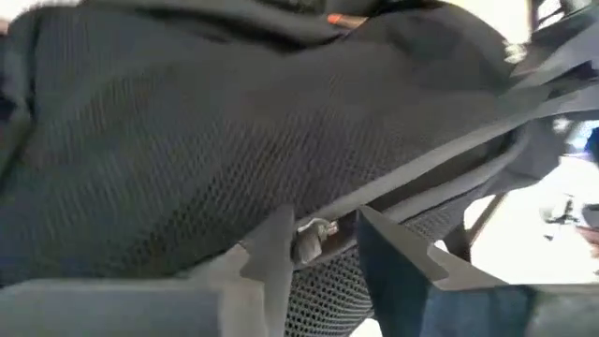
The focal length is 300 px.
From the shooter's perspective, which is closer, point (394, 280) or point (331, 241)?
point (394, 280)

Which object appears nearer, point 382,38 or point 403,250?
point 403,250

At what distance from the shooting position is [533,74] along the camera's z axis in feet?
0.664

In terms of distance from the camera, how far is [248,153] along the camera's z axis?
0.132 metres

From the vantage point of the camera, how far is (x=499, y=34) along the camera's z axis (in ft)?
0.840

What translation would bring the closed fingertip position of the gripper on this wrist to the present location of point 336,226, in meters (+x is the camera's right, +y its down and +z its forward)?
(0.005, 0.005, 0.015)

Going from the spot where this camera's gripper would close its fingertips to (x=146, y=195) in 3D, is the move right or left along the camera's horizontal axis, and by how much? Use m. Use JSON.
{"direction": "left", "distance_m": 0.070}

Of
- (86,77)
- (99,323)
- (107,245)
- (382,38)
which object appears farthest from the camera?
(382,38)

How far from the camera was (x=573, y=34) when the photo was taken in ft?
0.643

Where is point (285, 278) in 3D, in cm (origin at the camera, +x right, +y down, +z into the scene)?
(-0.3, 2.8, 7.8)

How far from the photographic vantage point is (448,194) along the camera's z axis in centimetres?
15.6

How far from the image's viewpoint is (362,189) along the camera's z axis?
132mm

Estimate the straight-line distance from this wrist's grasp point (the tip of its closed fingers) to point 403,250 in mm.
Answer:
41

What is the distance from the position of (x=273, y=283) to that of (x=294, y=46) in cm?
22.3

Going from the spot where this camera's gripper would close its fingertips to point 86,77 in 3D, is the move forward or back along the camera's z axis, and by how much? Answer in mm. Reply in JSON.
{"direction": "forward", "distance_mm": 59}

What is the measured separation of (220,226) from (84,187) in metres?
0.055

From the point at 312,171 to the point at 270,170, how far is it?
0.061 feet

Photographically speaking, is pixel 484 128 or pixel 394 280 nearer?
pixel 394 280

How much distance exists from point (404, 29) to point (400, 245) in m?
0.240

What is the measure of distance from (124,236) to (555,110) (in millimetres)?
258

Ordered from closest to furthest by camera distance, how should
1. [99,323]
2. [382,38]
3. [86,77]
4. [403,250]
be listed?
[99,323]
[403,250]
[86,77]
[382,38]

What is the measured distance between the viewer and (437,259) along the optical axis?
6.7cm

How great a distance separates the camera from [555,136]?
0.823 feet

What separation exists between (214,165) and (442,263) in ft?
0.305

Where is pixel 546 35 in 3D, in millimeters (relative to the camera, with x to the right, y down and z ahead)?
(179, -97, 217)

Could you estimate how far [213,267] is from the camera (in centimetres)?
6.3

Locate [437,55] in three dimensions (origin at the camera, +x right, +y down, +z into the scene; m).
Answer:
(0.111, -0.091, 0.242)
